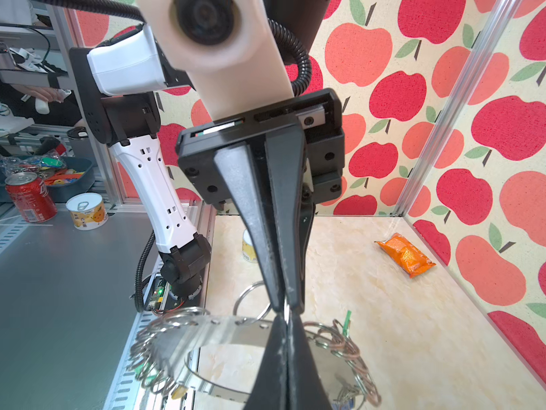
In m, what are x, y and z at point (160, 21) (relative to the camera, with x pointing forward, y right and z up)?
(0.072, -0.035, 0.054)

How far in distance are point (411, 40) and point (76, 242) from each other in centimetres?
100.1

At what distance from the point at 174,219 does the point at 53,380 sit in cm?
30.0

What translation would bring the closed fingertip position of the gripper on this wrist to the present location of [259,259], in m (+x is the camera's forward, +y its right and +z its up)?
(0.010, -0.010, 0.024)

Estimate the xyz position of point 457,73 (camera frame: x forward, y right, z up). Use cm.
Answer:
(64.2, 55.4, 36.8)

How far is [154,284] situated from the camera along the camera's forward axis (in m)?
0.544

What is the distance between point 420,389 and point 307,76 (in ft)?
1.872

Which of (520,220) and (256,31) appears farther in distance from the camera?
(520,220)

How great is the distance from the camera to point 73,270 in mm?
557

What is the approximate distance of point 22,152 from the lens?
95.0cm

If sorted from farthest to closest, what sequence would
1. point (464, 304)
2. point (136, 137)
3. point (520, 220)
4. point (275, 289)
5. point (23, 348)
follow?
point (464, 304), point (520, 220), point (23, 348), point (136, 137), point (275, 289)

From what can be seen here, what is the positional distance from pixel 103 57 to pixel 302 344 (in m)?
0.380

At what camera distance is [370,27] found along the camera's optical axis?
0.551 m

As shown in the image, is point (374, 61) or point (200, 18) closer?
point (200, 18)

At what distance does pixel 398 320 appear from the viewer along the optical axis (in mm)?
545

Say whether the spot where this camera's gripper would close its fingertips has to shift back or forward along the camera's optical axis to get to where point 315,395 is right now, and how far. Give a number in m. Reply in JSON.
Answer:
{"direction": "back", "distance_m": 0.037}

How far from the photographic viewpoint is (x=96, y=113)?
348mm

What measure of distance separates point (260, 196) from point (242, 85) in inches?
2.19

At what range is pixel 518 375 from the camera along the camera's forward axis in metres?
0.476

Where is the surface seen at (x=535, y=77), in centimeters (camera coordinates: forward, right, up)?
(49.9, 62.7, 28.3)

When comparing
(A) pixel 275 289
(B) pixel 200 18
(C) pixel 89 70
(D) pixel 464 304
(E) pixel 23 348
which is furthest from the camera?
(D) pixel 464 304

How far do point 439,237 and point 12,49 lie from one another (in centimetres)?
133.1

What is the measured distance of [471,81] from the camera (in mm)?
630

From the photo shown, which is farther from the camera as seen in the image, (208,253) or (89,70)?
(208,253)

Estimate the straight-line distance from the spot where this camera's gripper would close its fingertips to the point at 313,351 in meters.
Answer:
0.172

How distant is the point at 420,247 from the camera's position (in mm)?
745

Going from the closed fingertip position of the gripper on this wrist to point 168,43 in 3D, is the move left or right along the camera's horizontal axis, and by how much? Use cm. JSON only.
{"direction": "left", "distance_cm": 4.0}
